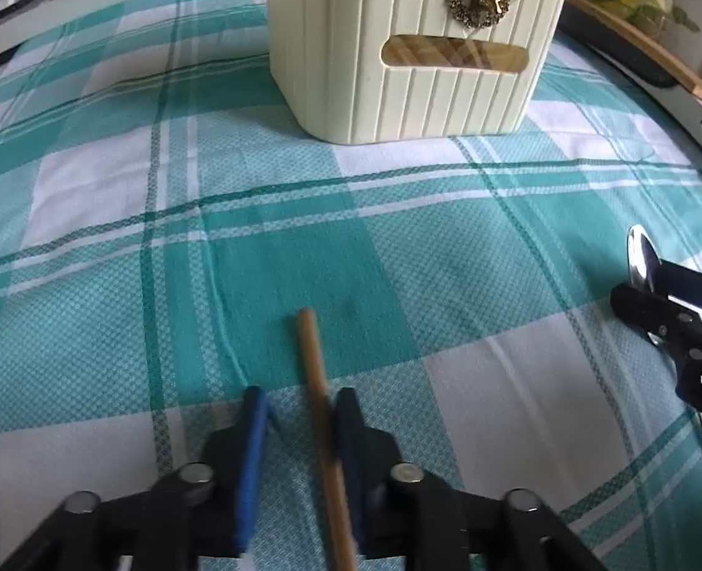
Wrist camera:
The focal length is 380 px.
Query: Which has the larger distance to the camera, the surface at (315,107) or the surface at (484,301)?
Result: The surface at (315,107).
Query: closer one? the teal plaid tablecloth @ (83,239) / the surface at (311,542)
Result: The surface at (311,542).
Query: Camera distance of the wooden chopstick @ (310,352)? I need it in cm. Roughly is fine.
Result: 13 centimetres.
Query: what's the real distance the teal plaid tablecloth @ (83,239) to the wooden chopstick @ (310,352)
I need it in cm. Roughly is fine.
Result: 12 centimetres.
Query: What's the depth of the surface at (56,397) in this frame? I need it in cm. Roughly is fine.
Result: 11 centimetres.
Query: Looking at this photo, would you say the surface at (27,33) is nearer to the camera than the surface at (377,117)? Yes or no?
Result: No.
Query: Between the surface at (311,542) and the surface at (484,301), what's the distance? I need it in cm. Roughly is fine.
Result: 11 centimetres.
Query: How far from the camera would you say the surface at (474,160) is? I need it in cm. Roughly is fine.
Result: 21 centimetres.
